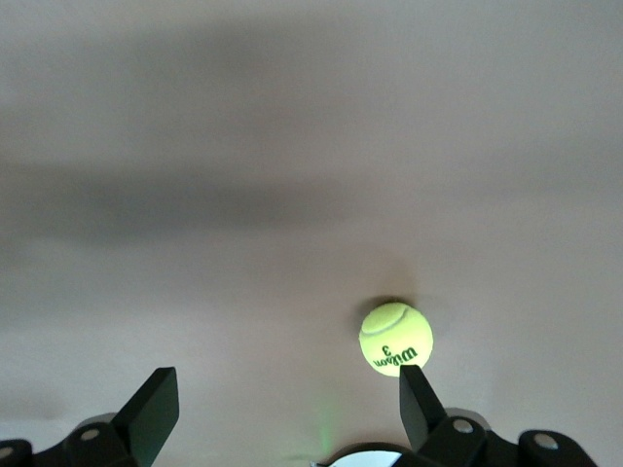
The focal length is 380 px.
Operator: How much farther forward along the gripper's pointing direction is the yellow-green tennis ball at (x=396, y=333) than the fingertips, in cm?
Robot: 16
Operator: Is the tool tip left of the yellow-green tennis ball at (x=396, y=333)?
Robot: yep
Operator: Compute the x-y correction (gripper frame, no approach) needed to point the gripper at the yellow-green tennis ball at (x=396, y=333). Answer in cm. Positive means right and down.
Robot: [9, 5]
